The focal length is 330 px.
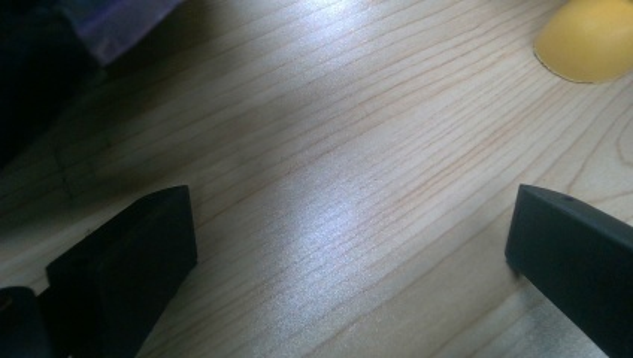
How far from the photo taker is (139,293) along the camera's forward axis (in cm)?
6.4

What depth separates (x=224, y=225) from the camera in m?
0.103

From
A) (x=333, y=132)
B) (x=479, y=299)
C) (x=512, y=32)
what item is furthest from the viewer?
(x=512, y=32)

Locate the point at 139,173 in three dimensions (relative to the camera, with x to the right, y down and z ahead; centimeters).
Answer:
(-6.1, -0.2, 11.0)

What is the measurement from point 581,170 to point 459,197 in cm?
4.6

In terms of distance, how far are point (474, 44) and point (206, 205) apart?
0.126 m

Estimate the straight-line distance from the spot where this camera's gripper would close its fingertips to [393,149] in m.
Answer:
0.025

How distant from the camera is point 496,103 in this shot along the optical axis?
0.124 m

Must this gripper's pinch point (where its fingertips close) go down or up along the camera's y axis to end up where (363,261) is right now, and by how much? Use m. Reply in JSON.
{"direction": "down", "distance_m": 0.018}

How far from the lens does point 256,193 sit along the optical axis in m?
0.107

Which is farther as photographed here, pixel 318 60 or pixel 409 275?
pixel 318 60

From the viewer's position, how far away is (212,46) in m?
0.136

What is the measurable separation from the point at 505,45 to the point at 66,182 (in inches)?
6.98

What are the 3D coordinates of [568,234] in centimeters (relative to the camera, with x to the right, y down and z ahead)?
(5.3, 1.2, 6.8)

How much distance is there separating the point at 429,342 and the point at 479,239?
3.5 centimetres

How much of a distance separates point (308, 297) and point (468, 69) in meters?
0.108

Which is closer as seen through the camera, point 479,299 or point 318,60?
point 479,299

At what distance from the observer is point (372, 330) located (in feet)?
0.296

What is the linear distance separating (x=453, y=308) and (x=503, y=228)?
0.031m

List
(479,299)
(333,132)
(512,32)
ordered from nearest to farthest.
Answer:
(479,299), (333,132), (512,32)

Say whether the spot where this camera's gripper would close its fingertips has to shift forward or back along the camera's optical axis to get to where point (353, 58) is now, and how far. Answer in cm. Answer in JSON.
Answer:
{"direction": "forward", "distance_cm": 2.0}

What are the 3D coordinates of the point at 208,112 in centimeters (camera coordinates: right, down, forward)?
(-4.1, -2.5, 12.1)

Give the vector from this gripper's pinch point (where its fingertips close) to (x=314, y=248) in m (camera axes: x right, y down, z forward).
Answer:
(-0.011, 0.014, -0.014)

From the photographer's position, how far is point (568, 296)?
0.069 m

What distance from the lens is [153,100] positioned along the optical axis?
0.406 ft

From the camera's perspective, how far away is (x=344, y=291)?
9.4 centimetres
